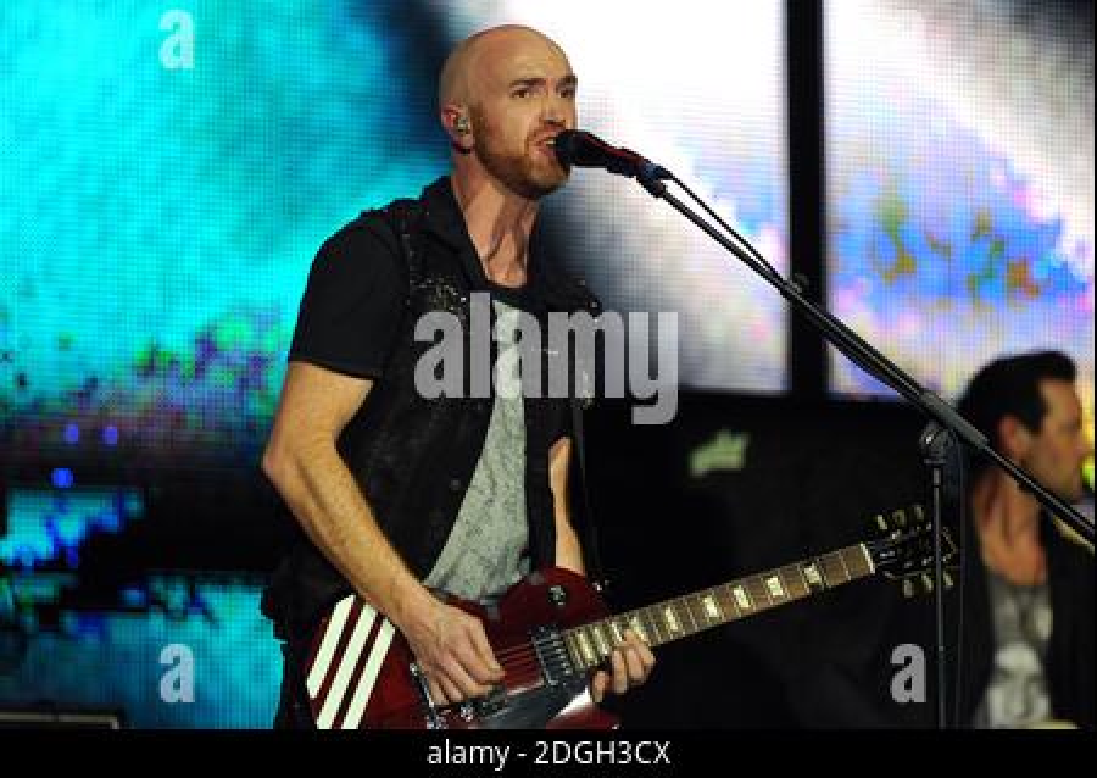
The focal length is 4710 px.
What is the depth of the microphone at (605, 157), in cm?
865.6
